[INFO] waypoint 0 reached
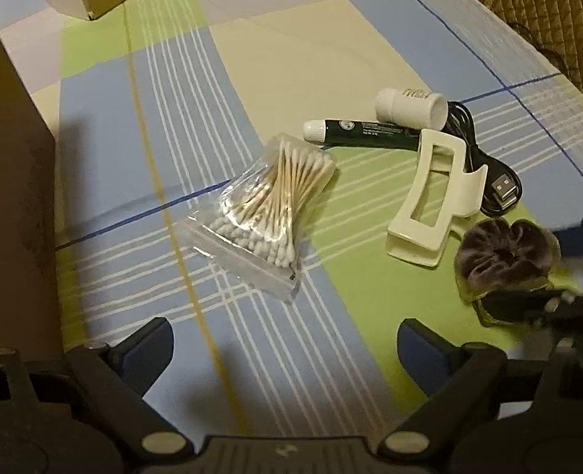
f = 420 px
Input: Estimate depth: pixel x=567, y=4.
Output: about 22.6 in
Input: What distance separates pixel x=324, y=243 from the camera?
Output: about 9.7 in
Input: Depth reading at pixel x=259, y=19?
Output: about 13.8 in
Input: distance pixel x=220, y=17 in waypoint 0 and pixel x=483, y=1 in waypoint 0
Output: about 33.3 in
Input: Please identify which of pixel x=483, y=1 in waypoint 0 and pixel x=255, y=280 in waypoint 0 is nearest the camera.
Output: pixel x=255, y=280 in waypoint 0
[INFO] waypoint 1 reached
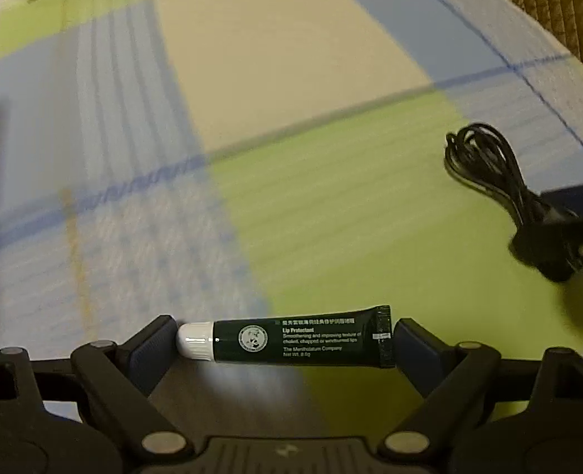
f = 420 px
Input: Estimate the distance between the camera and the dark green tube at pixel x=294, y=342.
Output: about 5.3 in
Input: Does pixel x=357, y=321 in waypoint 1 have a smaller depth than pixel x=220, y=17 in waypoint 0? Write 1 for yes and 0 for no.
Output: 1
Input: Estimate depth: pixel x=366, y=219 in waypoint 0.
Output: about 10.0 in
